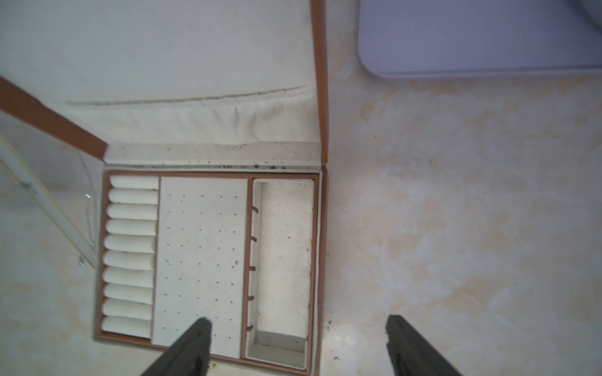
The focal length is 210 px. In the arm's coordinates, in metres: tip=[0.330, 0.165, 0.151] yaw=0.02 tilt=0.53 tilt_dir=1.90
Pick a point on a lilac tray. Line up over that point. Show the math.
Lilac tray: pixel (421, 38)
Going straight down, the gripper lands at: (315, 270)
Offset right in the picture ≈ 0.102 m
Offset up in the picture ≈ 0.212 m
Picture right, in the arm's axes = (cos(yaw), sin(yaw)) = (cos(0.02), sin(0.02)) = (1.000, 0.020)
Picture up, in the arm's axes = (-sin(yaw), cos(yaw)) = (-0.020, 1.000)
Move = offset right × picture right + offset up × picture up = 0.102 × (1.000, 0.020) + 0.212 × (-0.020, 1.000) = (0.098, 0.214) m
Target = tip + move = (0.330, 0.165) + (0.098, 0.214) = (0.428, 0.379) m
Length of the move = √(0.098² + 0.214²) = 0.235 m
Already lined up (within 0.02 m)? 0.235 ≥ 0.02, so no
